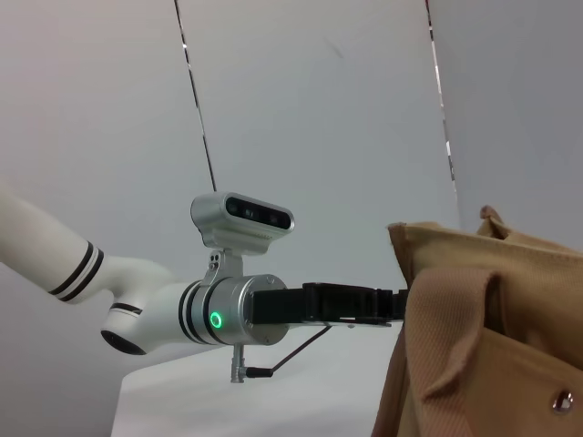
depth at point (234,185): 85 cm
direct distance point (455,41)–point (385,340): 46 cm
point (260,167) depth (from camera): 86 cm
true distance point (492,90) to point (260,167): 35 cm
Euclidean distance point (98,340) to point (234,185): 31 cm
